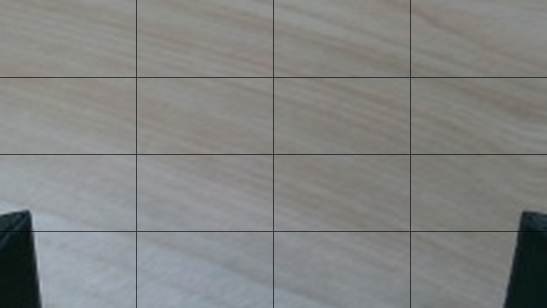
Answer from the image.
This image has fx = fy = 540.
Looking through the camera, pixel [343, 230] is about 13 cm away.
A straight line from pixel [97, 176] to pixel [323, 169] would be 6 cm long.
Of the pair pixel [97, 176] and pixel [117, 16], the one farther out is pixel [117, 16].
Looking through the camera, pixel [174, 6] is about 18 cm away.
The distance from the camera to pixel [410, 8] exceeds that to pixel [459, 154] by 3 cm.
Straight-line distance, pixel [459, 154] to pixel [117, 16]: 11 cm.
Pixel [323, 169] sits 14 cm from the camera.
